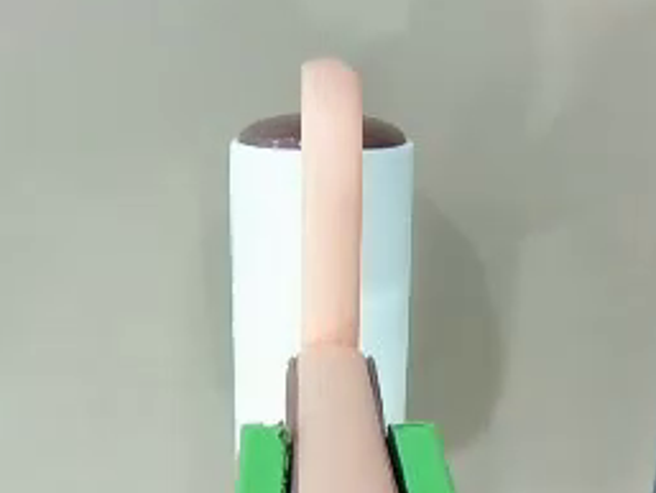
1. Looking at this photo, is pixel (514,167) or the pink roller handle near (333,364) farther from where the picture was taken?
Pixel (514,167).
2. the camera and pixel (442,220) less than 0.2 meters apart? Reply YES or NO.
NO.
3. Which one is more in the foreground, pixel (524,52) or pixel (320,95)?
Pixel (320,95).
4. I'd like to know the distance between the pink roller handle near (333,364) and pixel (514,167). [metres]
0.115 meters.
5. Depth reading at pixel (414,335)? [metres]
0.280 meters.
6. Please tell me the depth of pixel (228,29) as seen from the camera. [metres]
0.281 meters.
